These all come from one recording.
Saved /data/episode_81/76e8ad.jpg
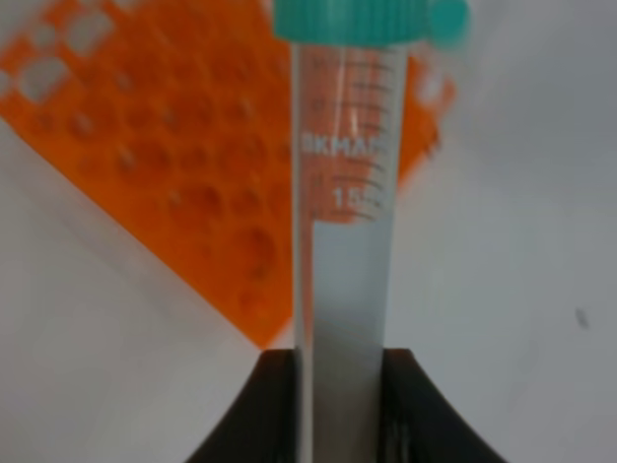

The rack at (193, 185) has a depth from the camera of 32.2 cm.
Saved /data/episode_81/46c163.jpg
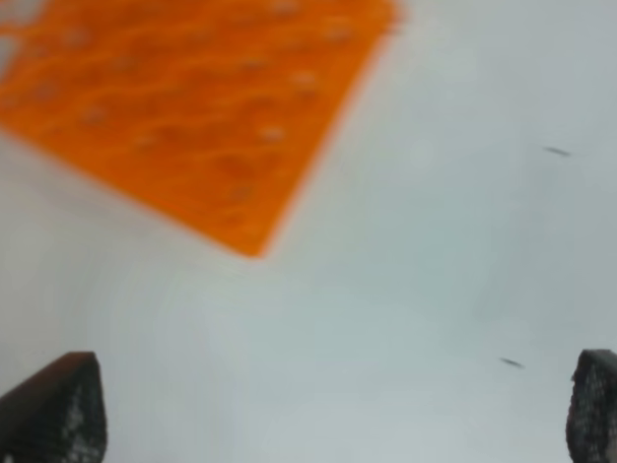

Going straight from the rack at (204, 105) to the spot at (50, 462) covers 26.8 cm.
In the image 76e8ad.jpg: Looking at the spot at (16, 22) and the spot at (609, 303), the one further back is the spot at (16, 22).
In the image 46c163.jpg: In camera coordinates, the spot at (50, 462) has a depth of 9.8 cm.
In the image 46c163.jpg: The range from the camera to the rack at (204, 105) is 34.3 cm.
